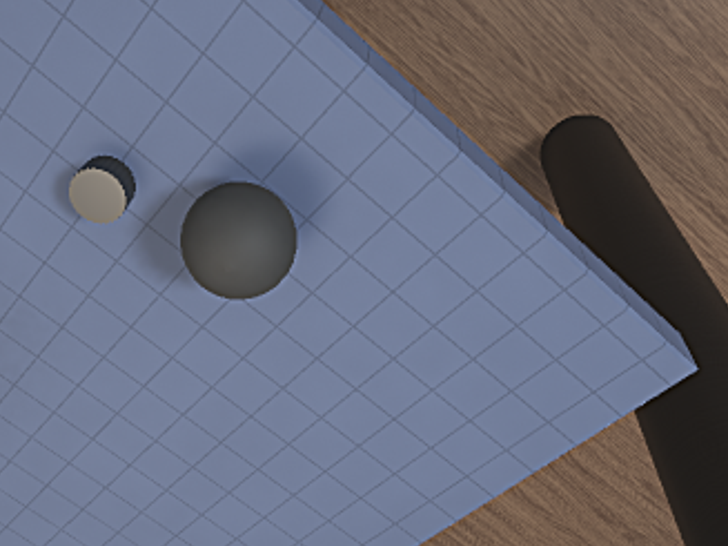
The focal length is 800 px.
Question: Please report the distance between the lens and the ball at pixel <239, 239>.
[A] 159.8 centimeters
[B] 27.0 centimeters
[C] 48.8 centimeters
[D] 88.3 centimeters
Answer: [B] 27.0 centimeters

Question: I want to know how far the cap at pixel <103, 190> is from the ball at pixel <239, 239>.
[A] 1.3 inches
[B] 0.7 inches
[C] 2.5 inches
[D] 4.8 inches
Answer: [C] 2.5 inches

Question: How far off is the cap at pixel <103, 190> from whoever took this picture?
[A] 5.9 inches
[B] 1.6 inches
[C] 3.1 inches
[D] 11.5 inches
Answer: [D] 11.5 inches

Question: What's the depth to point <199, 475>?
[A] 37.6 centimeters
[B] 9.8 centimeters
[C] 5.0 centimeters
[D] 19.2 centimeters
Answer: [A] 37.6 centimeters

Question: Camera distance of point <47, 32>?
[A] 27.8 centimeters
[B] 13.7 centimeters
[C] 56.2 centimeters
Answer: [A] 27.8 centimeters

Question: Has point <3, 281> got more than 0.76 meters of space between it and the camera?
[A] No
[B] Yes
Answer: [A] No

